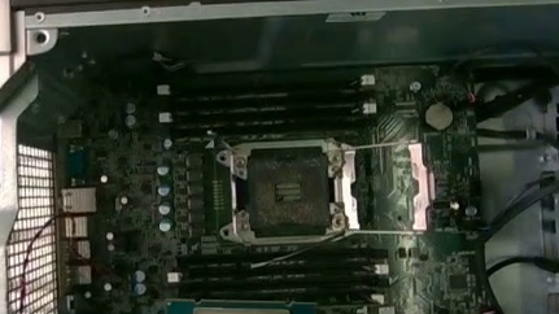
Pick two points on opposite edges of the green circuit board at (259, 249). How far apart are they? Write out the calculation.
Physical size ~ 29.9 cm
Edges: (69, 249), (477, 249)
Size in the image = 477 - 69 = 408 px
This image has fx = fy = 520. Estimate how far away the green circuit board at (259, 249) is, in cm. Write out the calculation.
Depth = focal length * physical size / size in the image = 520 * 29.9 / 408 = 38.1 cm
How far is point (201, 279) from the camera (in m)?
0.38
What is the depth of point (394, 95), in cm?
38.4
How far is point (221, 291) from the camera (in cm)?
37.8
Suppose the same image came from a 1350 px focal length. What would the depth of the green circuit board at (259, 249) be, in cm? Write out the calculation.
Depth = focal length * physical size / size in the image = 1350 * 29.9 / 408 = 98.9 cm
